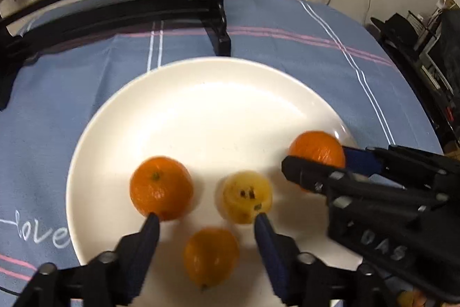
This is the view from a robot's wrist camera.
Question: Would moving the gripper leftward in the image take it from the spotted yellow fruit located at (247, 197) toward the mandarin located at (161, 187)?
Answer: Yes.

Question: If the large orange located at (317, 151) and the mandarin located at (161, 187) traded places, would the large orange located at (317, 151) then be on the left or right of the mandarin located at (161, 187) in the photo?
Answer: Left.

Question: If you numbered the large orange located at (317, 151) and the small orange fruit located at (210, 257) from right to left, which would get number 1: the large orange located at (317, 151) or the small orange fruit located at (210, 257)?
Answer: The large orange.

